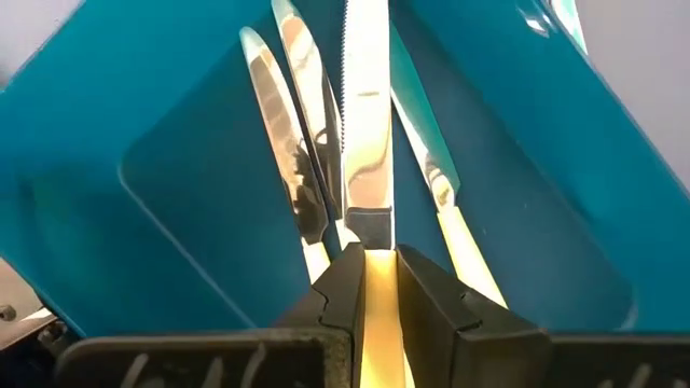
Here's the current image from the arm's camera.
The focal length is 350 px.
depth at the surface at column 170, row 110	172 mm.
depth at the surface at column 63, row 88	132 mm.
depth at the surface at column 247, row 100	168 mm.
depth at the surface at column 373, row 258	93 mm.
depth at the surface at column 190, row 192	179 mm.
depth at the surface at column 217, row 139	173 mm.
